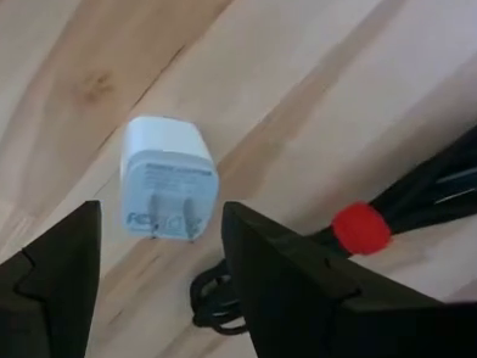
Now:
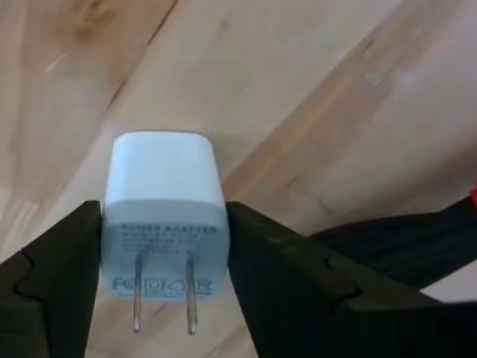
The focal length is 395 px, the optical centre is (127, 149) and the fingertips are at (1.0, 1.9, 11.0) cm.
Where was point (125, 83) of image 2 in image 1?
[118, 126]
